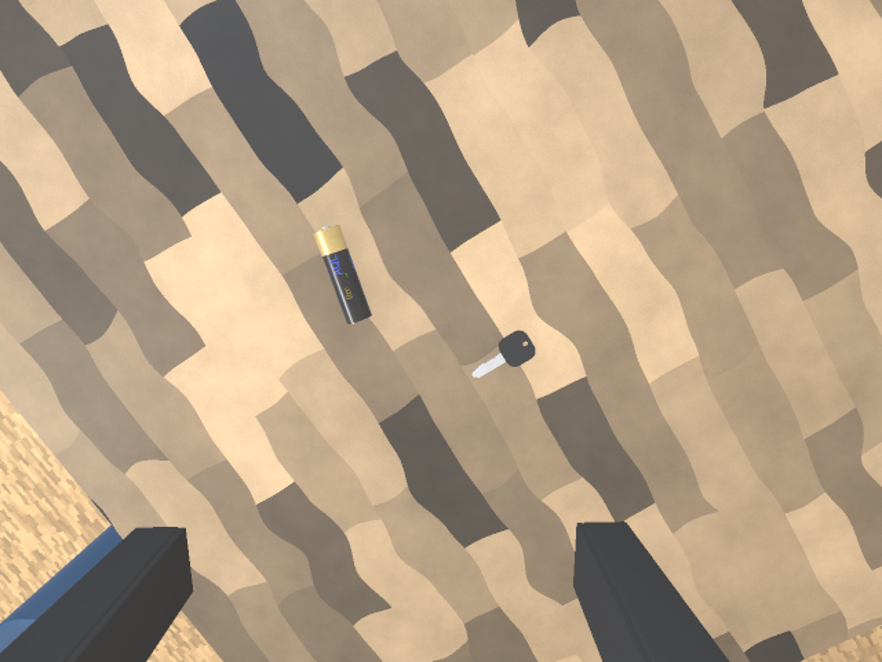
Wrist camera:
hand lined up w/ the key to within 1.2 in?
(A) Yes (B) No
B
Work out how far the gripper fingertips are from the battery.
(A) 10.1 in (B) 15.4 in (C) 4.4 in (D) 6.6 in
A
how much do we translate the arm in the plane perpendicular to the gripper's axis to target the spot at (516,232)
(A) left: 2.6 in, then down: 2.3 in (B) left: 2.6 in, then up: 2.3 in (C) right: 2.6 in, then down: 2.3 in (D) right: 2.6 in, then up: 2.3 in
D
